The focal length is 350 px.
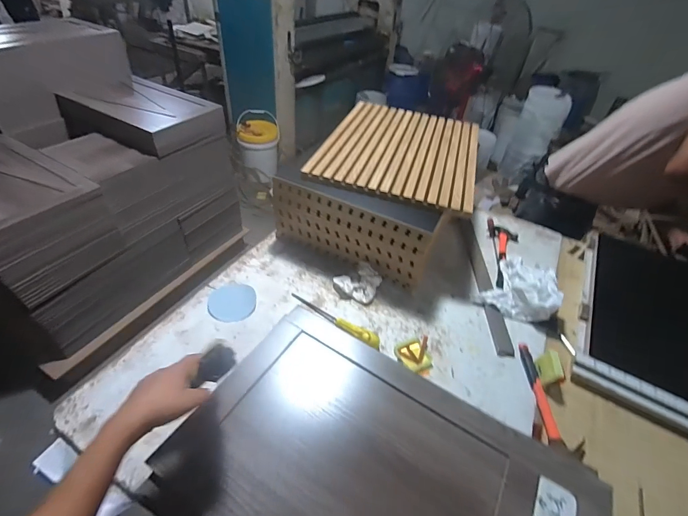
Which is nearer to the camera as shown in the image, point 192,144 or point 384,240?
point 384,240

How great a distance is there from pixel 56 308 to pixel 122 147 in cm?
65.9

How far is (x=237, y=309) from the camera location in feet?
2.801

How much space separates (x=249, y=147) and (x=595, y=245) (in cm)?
226.1

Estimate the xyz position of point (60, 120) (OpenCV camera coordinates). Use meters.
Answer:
(-1.310, -0.636, 1.605)

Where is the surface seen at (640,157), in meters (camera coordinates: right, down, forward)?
(0.910, -0.309, 1.066)

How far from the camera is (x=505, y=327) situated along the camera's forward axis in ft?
2.864

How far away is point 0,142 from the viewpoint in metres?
1.335

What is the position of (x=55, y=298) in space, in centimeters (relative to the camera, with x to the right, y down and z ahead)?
(-105.7, 14.7, 127.3)

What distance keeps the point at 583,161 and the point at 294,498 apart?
127.0 centimetres

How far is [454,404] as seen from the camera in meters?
0.661

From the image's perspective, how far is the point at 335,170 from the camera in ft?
3.014

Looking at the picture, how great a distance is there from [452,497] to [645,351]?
4.300 feet

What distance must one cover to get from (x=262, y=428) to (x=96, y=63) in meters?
1.935

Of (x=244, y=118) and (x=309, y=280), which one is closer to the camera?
(x=309, y=280)

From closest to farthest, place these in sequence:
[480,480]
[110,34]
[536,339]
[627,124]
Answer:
[480,480], [536,339], [627,124], [110,34]

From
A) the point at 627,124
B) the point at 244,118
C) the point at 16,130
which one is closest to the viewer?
the point at 627,124

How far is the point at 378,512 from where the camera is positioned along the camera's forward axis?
1.702ft

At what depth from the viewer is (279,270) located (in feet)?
3.145

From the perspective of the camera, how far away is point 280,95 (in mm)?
2491

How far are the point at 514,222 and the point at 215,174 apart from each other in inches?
54.44

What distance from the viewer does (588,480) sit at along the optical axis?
57.3 cm

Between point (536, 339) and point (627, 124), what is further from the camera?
point (627, 124)
